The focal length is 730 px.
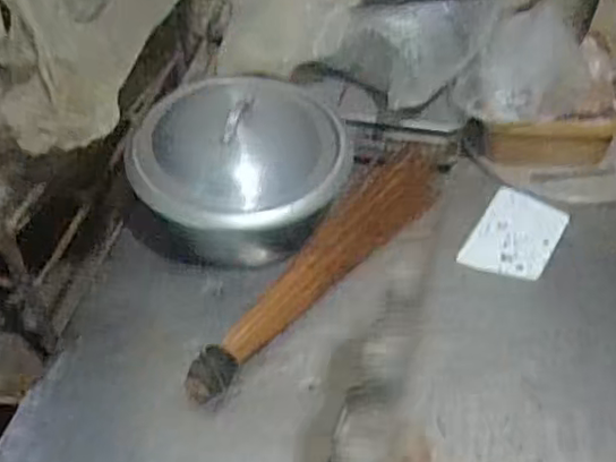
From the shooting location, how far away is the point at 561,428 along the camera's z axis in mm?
617

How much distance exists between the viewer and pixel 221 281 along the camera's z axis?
2.418 feet

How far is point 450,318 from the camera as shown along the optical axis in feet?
2.326

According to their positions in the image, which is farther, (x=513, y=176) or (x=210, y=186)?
(x=513, y=176)

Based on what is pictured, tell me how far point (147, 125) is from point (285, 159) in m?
0.141

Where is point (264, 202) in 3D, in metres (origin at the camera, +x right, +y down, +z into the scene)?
(-0.043, -0.028, 0.716)

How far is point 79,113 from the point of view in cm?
60.0

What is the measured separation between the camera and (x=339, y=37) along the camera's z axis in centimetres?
79.3

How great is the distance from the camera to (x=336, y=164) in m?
0.726

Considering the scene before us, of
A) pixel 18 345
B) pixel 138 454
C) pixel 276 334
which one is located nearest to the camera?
pixel 138 454

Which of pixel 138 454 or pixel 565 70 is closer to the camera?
pixel 138 454

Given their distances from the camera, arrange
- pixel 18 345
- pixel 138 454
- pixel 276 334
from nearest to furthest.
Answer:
pixel 138 454 → pixel 276 334 → pixel 18 345

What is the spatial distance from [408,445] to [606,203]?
19.46 inches

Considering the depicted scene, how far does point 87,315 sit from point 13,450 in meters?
0.146

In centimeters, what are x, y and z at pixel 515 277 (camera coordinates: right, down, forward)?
(21.3, 4.9, 74.2)

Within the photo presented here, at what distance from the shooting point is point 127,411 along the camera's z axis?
2.051ft

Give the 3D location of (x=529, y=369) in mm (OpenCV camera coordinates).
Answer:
(205, 129, 664)

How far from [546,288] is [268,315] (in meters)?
0.287

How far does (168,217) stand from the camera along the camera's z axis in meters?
0.706

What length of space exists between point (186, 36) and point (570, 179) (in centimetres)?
50.4

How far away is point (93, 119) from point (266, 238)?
0.692 feet

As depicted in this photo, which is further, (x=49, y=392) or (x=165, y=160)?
(x=165, y=160)

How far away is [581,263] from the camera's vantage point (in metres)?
0.756
